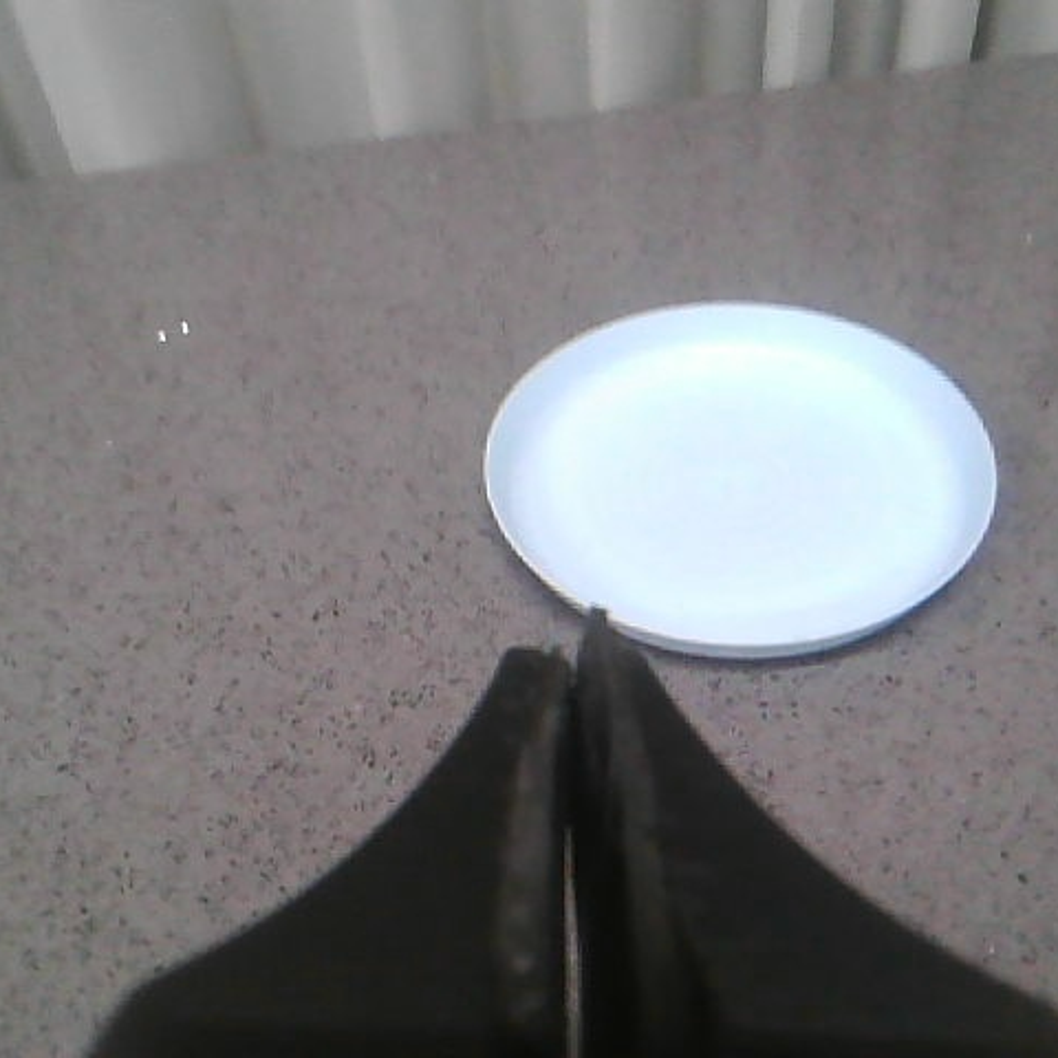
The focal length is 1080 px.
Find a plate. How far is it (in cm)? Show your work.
Location: (746, 479)
Edge pixels: (486, 480), (995, 480)
Size in the image = 995 − 486 = 509 px
Physical size ≈ 18.0 cm
Distance from the camera = focal length × physical size ÷ size in the image = 1080 × 18.0 ÷ 509 = 38.2 cm
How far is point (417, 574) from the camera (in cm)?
39.1
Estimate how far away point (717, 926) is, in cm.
6.8
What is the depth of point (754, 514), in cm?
40.1
